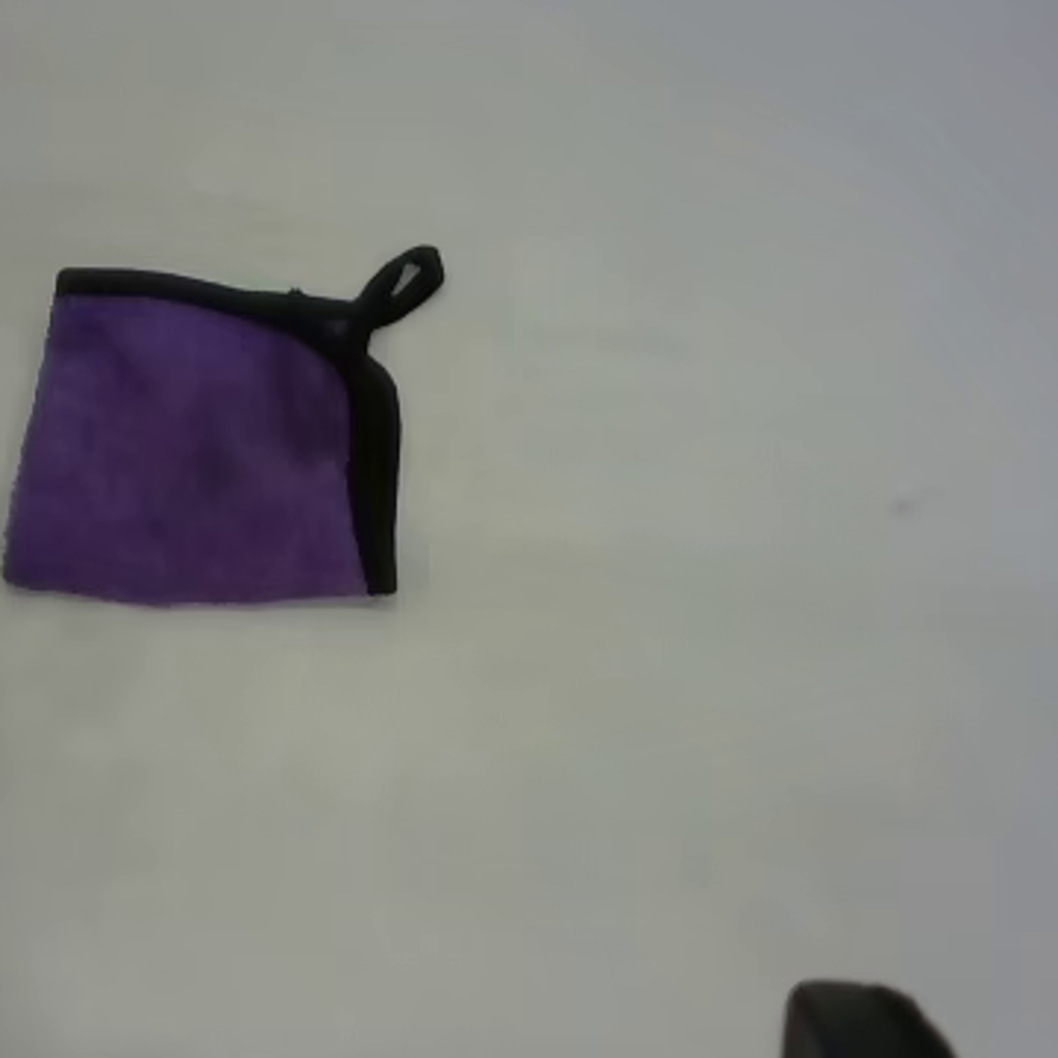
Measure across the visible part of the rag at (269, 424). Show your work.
Actual size ≈ 11.7 cm
Edge pixels: (27, 424), (401, 424)
Apparent size = 401 − 27 = 374 px
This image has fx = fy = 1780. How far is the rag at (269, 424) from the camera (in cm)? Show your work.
Distance = focal length × actual size / apparent size = 1780 × 11.7 / 374 = 55.7 cm
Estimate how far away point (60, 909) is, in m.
0.49
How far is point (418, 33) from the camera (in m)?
0.67
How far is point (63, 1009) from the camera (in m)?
0.47
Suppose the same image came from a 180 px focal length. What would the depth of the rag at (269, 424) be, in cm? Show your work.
Distance = focal length × actual size / apparent size = 180 × 11.7 / 374 = 5.6 cm
